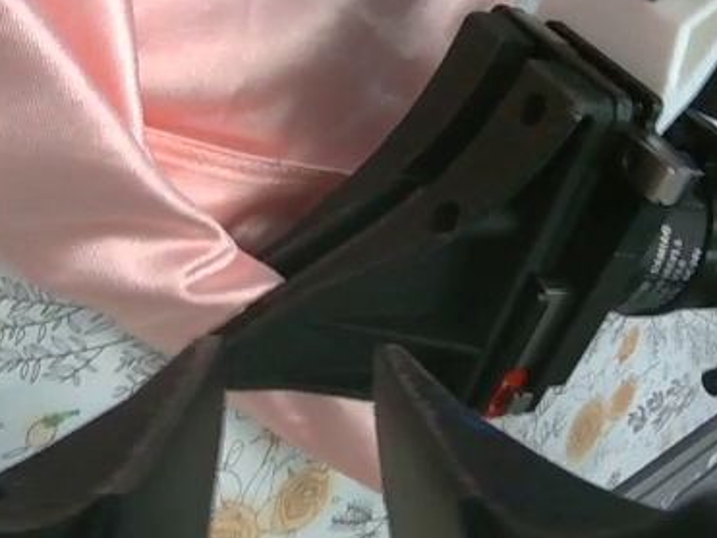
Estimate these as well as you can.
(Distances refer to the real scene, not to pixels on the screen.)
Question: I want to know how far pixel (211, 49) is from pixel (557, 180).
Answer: 3.8 in

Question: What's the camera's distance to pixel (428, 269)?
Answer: 7.8 in

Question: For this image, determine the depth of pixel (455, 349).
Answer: 8.3 in

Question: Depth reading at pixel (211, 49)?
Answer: 8.0 in

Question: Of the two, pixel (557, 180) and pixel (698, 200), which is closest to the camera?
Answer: Pixel (557, 180)

